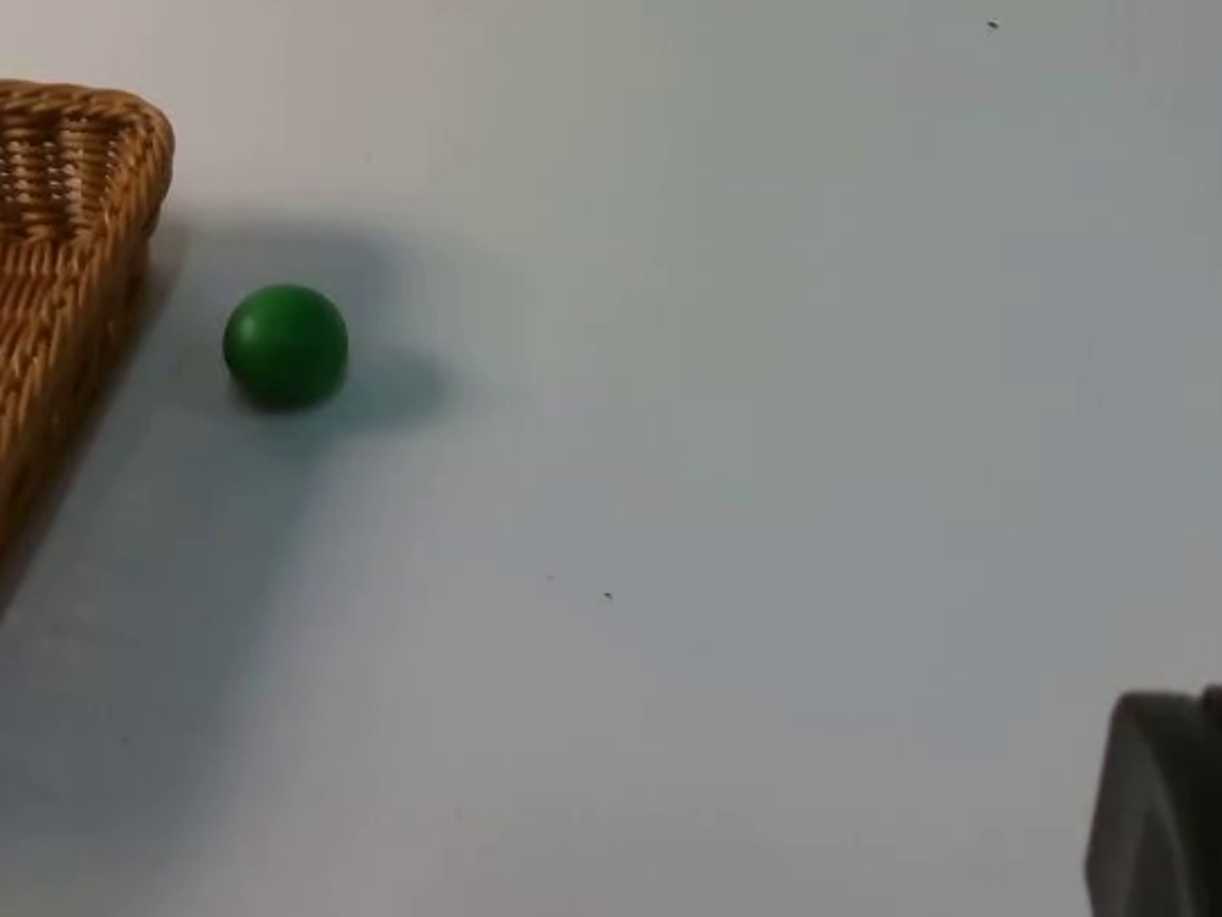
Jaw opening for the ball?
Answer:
4.3 cm
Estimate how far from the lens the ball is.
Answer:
48.0 cm
